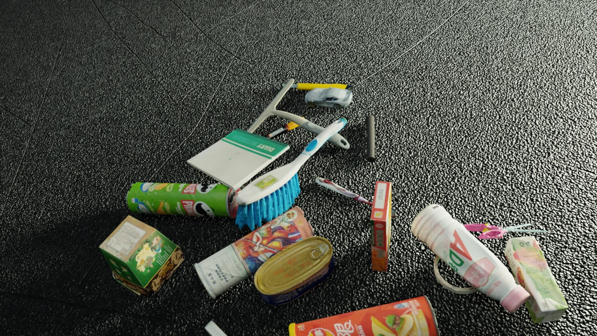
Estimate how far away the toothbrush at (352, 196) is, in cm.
85.5
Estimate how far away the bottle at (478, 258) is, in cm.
68.3
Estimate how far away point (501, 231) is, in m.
0.708
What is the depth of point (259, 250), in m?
0.746
